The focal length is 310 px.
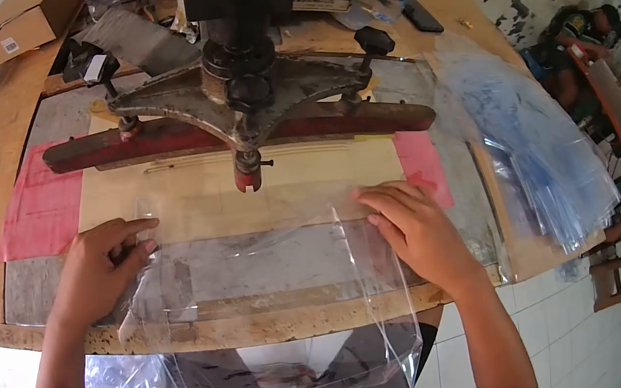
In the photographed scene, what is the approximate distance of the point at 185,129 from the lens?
0.305m

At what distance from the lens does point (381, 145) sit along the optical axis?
0.434 meters

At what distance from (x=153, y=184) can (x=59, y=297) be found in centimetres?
18.2

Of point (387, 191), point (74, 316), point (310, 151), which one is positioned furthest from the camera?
point (310, 151)

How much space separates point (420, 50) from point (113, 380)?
1449mm

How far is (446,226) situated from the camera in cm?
32.0

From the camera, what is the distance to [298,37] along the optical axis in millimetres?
513

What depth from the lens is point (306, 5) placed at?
451 millimetres

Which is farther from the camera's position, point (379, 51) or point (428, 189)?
point (428, 189)

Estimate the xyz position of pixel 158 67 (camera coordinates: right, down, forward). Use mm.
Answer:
(-154, -137, 269)

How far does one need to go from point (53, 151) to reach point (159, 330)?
0.241 metres

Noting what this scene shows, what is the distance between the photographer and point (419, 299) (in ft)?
1.164

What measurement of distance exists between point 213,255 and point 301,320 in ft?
0.404

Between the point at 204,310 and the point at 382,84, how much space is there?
0.439 metres

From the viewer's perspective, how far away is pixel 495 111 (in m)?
0.515

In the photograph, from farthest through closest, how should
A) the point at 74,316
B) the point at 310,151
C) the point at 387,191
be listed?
the point at 310,151, the point at 387,191, the point at 74,316

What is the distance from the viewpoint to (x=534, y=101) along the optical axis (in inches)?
22.39

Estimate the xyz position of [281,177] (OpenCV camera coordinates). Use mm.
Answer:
(-36, -21, 382)

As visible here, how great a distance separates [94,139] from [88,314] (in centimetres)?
18.6

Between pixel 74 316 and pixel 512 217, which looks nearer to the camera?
pixel 74 316

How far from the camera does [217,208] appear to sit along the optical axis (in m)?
0.348

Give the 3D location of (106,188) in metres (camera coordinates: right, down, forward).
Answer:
(-0.262, -0.012, 0.330)

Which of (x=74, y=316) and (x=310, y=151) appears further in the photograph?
(x=310, y=151)
